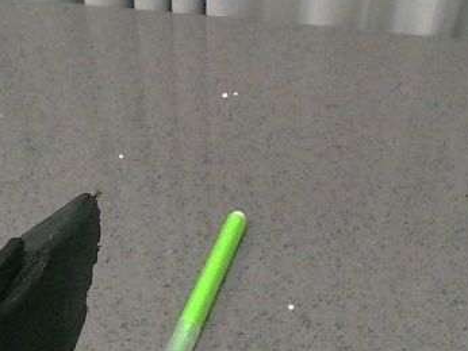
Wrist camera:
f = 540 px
Question: What is the fingertip distance to the green marker, in centimeters? No need to be exact.
Answer: 27cm

